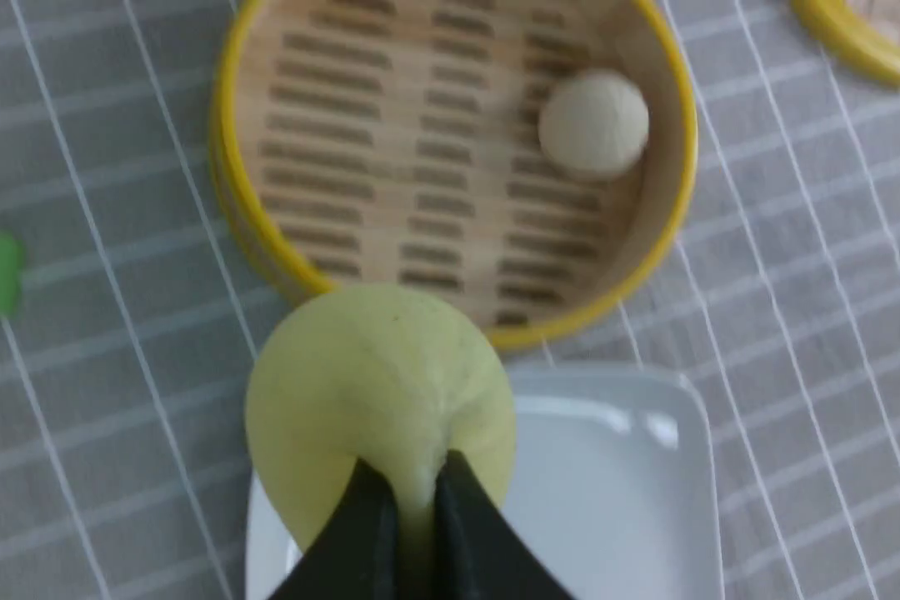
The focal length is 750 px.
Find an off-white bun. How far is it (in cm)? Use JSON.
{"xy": [596, 115], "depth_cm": 34.7}
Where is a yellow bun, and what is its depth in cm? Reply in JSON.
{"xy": [377, 388], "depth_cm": 10.7}
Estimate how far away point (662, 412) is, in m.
0.39
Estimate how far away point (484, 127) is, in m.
0.37
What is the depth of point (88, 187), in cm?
34.4
